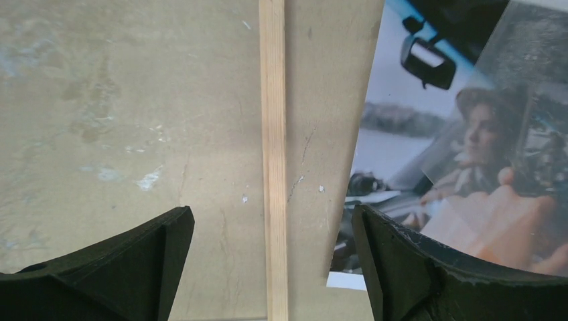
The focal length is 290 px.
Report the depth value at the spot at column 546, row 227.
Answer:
Around 0.281 m.
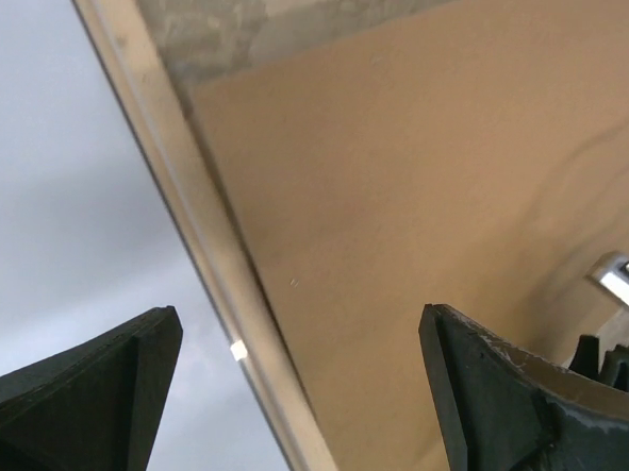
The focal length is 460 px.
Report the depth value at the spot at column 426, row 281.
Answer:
Around 0.305 m.
